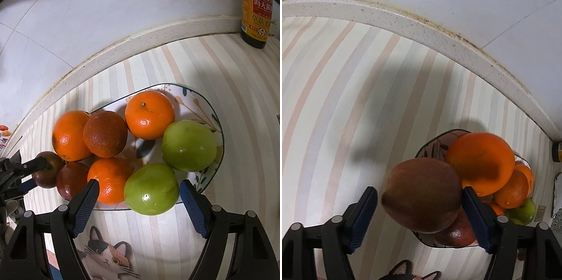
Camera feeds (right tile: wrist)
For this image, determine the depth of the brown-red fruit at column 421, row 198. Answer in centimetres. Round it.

9 cm

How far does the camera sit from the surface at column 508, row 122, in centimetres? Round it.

27 cm

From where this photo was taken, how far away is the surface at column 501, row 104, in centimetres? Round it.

26 cm

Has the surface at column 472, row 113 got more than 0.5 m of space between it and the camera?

No

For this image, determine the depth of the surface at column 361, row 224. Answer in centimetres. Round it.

7 cm

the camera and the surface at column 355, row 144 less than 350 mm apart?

Yes

